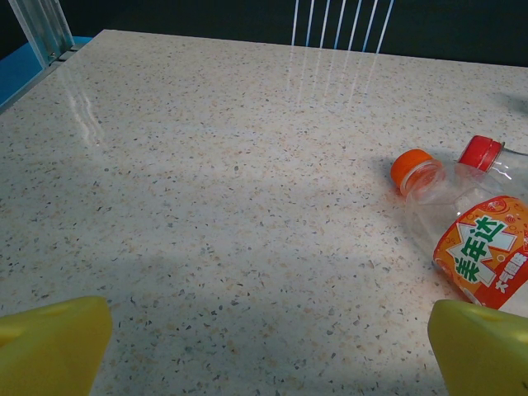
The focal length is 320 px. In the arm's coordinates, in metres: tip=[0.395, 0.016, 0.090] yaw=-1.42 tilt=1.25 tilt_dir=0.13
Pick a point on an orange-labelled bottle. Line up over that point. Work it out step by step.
Orange-labelled bottle: pixel (483, 248)
Going straight down, the gripper lands at: (257, 388)
Error right in the image ~ 0.107 m
Error up in the image ~ 0.053 m
Image right, in the arm's axes = (cos(yaw), sin(yaw)) = (cos(-1.42), sin(-1.42)) = (0.150, -0.989)
Image up, in the arm's axes = (-sin(yaw), cos(yaw)) = (0.989, 0.150)
Move = error right * image right + error up * image up = 0.107 * (0.150, -0.989) + 0.053 * (0.989, 0.150) = (0.068, -0.098) m
Target = tip + move = (0.395, 0.016) + (0.068, -0.098) = (0.463, -0.082) m
Distance to move = sqrt(0.068**2 + (-0.098)**2) = 0.119 m
Lined up before moving (within 0.02 m)? 0.119 >= 0.02, so no
